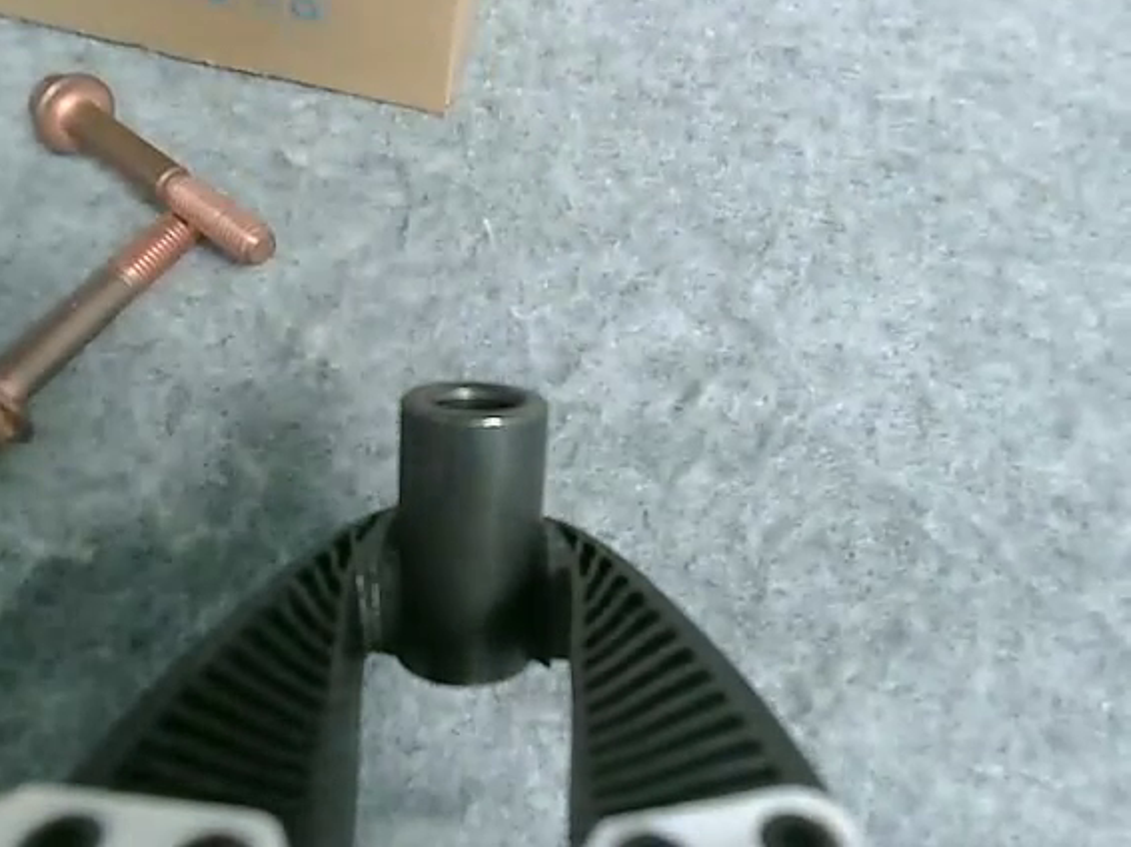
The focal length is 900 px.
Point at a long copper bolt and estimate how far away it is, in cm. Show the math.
Pixel: (72, 106)
Opposite edges: (40, 85), (244, 262)
Span in the image = sqrt((244 - 40)^2 + (262 - 85)^2) = 270 px
Actual span: about 6.5 cm
Distance from the camera = focal length * actual span / span in the image = 900 * 6.5 / 270 = 21.7 cm
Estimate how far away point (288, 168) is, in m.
0.229
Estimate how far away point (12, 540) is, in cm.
17.2
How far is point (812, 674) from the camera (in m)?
0.177
